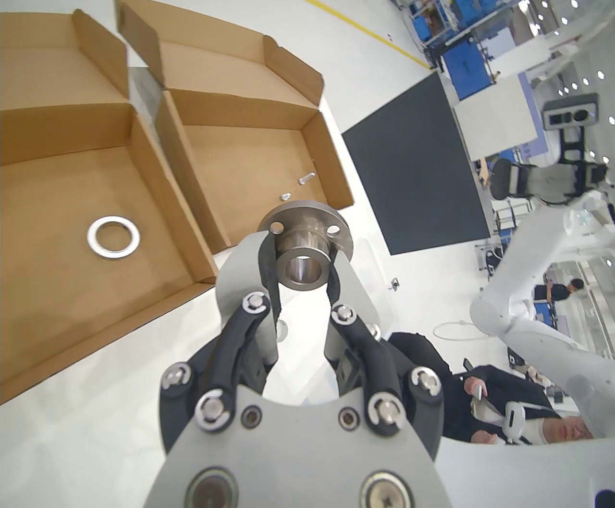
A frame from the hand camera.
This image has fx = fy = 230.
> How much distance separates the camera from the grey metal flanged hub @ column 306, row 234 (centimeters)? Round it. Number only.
12
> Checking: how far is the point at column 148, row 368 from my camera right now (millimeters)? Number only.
265
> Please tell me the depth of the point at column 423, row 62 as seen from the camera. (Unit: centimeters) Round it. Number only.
475
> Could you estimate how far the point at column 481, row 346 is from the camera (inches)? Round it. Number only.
140
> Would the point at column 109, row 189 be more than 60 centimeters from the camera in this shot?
nope
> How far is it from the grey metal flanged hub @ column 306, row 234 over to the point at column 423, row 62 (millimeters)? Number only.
6863
